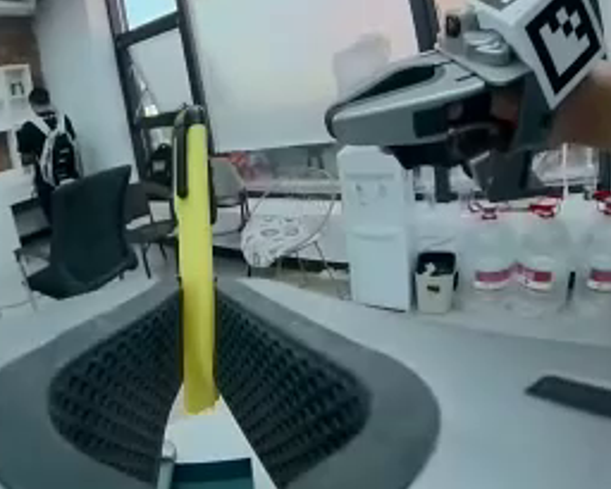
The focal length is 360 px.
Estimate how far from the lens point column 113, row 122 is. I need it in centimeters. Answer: around 308.7cm
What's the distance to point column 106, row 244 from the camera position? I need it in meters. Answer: around 1.788m
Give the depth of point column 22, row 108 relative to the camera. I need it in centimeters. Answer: around 289.4cm
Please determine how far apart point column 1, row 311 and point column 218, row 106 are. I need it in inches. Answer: around 95.8in
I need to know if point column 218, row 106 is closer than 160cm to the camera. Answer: no
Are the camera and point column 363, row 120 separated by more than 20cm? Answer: yes
